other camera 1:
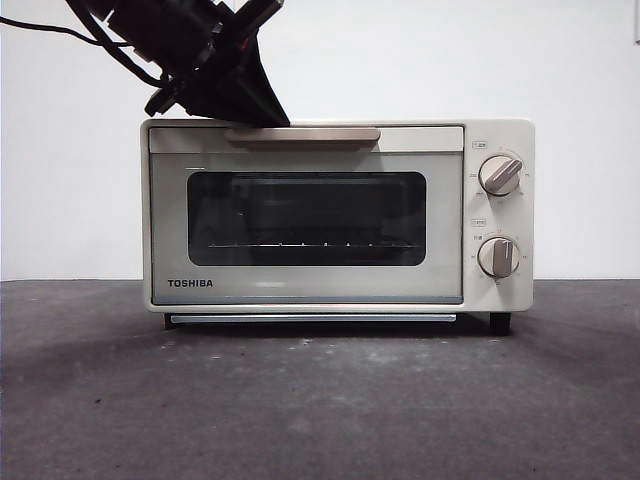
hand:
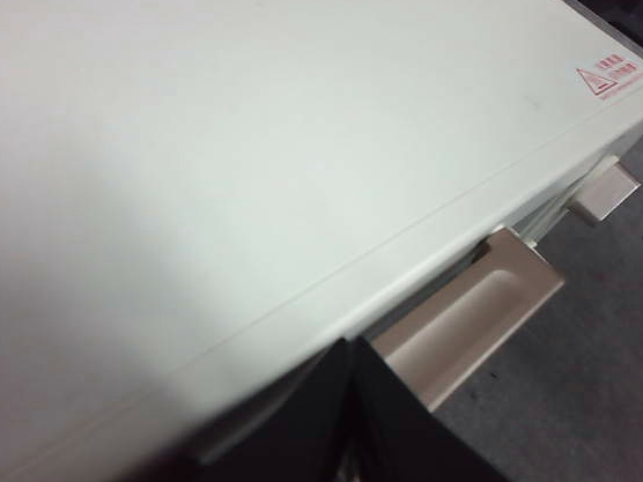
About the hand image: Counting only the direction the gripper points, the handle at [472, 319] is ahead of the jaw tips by 2 cm.
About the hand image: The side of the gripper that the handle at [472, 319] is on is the right.
